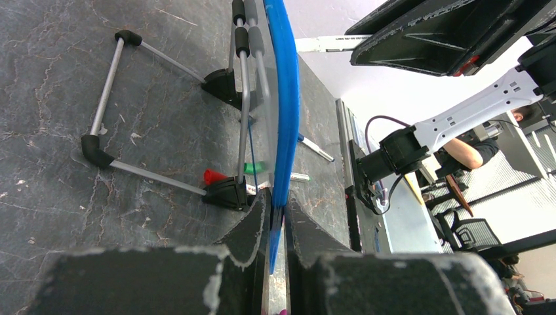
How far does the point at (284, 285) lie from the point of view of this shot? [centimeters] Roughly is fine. 5 centimeters
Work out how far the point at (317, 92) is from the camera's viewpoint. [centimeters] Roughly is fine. 72 centimeters
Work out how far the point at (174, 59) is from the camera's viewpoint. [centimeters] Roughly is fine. 32 centimeters
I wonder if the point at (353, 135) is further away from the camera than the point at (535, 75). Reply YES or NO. YES
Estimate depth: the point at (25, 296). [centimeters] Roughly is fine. 14 centimeters
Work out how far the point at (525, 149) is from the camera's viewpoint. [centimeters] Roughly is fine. 104 centimeters
